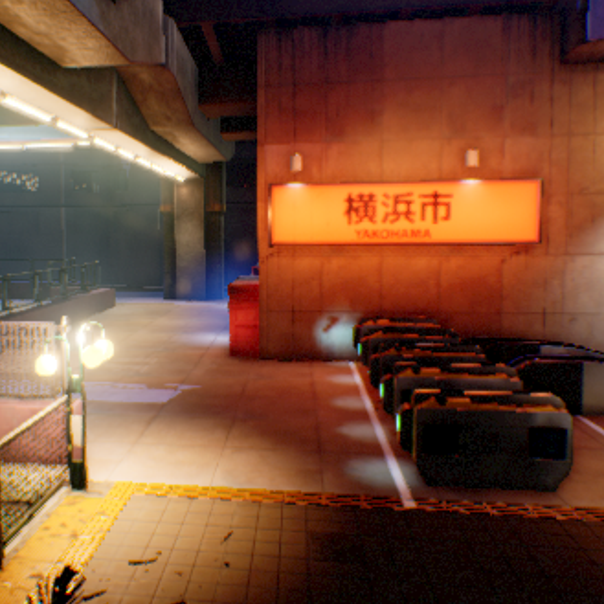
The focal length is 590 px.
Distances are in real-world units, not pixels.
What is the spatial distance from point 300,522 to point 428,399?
99.0 inches

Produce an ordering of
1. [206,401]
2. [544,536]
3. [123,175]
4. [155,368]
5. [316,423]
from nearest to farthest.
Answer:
1. [544,536]
2. [316,423]
3. [206,401]
4. [155,368]
5. [123,175]

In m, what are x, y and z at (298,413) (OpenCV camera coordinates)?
(-0.15, 2.12, 11.44)

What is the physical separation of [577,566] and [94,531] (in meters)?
5.17

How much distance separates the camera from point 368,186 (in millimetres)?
15605

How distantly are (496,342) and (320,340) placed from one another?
176 inches

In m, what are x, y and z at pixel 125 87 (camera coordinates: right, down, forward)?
(-4.86, -5.89, 15.29)

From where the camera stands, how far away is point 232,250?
4071 cm

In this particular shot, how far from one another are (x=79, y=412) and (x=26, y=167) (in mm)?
36934

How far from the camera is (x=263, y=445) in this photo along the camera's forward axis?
971 centimetres

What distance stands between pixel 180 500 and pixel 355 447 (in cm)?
327

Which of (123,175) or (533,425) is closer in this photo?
(533,425)

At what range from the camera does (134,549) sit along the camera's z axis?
637cm

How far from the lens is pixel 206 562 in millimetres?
6227

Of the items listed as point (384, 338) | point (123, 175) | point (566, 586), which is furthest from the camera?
point (123, 175)

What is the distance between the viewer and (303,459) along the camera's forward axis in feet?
30.1

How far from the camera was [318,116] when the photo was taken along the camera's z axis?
51.1 feet

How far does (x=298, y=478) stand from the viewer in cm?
849

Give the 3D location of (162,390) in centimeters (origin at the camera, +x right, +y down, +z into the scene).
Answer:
(-314, 195, 1279)

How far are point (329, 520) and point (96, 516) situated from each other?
9.26ft

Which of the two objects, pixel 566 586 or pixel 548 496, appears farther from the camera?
pixel 548 496

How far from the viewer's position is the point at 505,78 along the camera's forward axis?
15.5 metres

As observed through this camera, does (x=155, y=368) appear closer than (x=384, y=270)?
Yes
